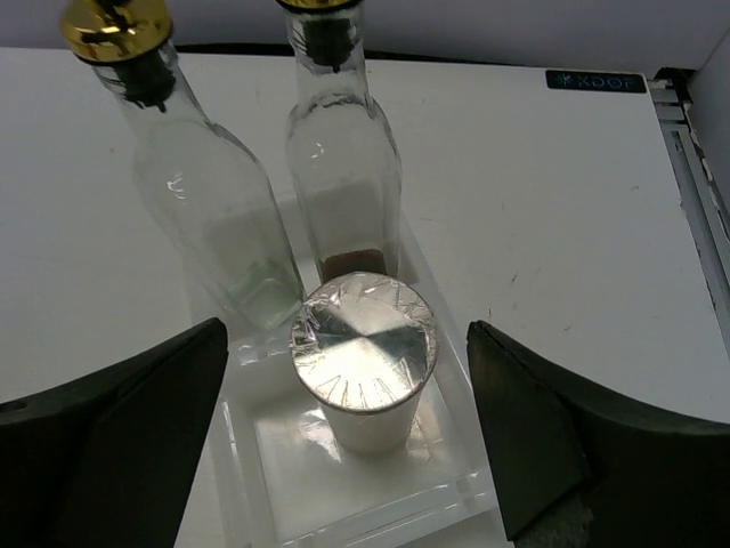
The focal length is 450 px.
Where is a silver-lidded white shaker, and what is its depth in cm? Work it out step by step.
Pixel: (363, 343)
Edges: (290, 332), (423, 384)
Apparent span = sqrt((423 - 290)^2 + (384 - 332)^2) = 143 px
True span: about 6.5 cm
Depth = focal length * true span / apparent span = 450 * 6.5 / 143 = 20.5 cm
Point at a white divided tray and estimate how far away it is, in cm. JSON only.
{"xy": [294, 490], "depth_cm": 31.5}
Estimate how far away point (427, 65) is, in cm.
52.8
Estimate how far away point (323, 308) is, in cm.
21.2
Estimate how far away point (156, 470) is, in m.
0.101
